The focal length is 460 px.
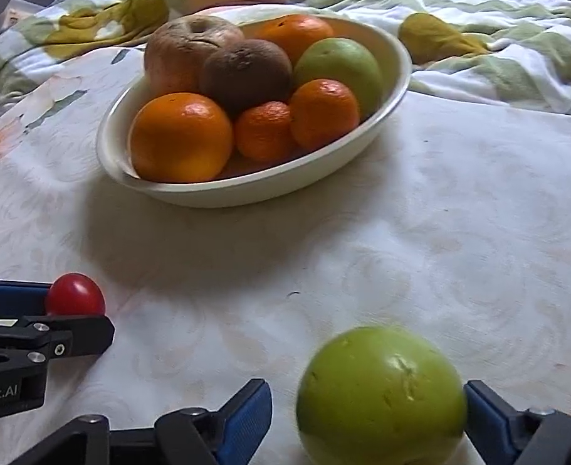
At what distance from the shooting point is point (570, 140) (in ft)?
0.776

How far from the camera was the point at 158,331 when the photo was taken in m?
0.206

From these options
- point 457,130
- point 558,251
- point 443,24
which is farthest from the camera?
point 443,24

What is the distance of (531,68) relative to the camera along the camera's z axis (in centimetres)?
50.8

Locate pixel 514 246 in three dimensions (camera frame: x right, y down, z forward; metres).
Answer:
(0.103, 0.005, 0.193)

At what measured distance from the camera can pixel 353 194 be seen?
0.236 metres

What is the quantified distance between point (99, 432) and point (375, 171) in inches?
7.73

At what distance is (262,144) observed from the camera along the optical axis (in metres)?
0.238

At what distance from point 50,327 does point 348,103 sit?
0.166 meters

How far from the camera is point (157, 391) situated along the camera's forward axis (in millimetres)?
186

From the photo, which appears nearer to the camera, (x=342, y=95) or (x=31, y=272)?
(x=342, y=95)

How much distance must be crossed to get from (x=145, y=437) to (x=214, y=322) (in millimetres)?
117

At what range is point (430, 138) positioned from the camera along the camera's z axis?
0.254 m

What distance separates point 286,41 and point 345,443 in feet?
0.801

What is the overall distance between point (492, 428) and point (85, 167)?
309mm

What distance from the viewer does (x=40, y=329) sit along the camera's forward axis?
16.1 centimetres

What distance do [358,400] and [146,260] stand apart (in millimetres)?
161

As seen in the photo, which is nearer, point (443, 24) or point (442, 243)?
point (442, 243)

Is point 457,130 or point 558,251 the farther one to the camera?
point 457,130

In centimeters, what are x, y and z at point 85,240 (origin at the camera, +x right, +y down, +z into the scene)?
(-12.0, 0.2, 26.2)

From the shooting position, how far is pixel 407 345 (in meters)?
0.116

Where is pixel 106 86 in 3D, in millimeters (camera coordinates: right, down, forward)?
(-172, -138, 406)

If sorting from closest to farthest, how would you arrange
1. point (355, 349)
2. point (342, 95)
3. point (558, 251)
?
point (355, 349) → point (558, 251) → point (342, 95)
